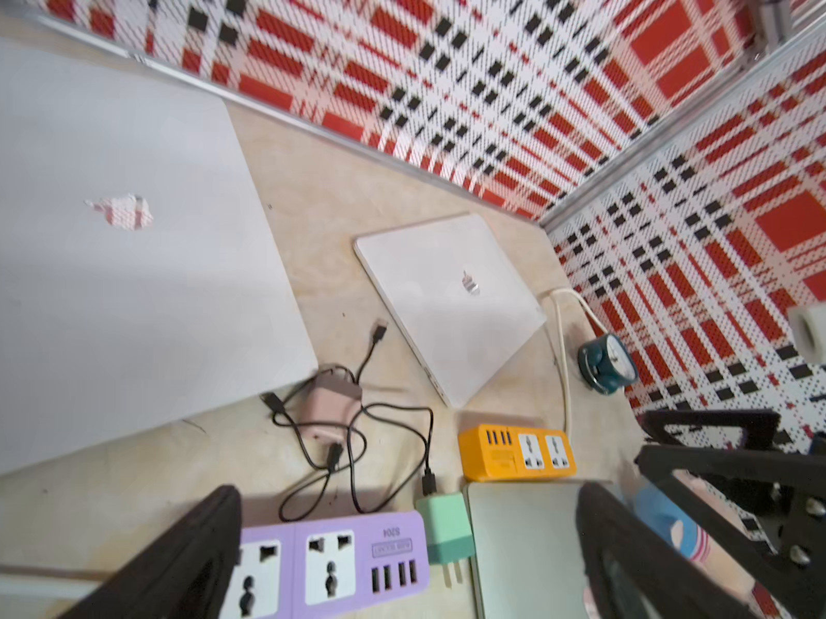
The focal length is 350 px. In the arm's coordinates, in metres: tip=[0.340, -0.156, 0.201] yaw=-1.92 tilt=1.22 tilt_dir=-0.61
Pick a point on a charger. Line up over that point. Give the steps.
Charger: at (443, 530)
Spot straight below the gripper: (236, 555)
Offset right in the picture ≈ 0.152 m
Offset up in the picture ≈ 0.023 m
Picture right, in the arm's axes = (cos(yaw), sin(yaw)) = (cos(-1.92), sin(-1.92)) = (-0.342, -0.940)
Picture up, in the arm's axes = (-sin(yaw), cos(yaw)) = (0.940, -0.342)
Move = offset right × picture right + offset up × picture up = 0.152 × (-0.342, -0.940) + 0.023 × (0.940, -0.342) = (-0.030, -0.151) m
Target = tip + move = (0.340, -0.156) + (-0.030, -0.151) = (0.310, -0.307) m
Distance to move = √((-0.030)² + (-0.151)²) = 0.154 m
Lined up before the move (within 0.02 m)? 0.154 ≥ 0.02, so no
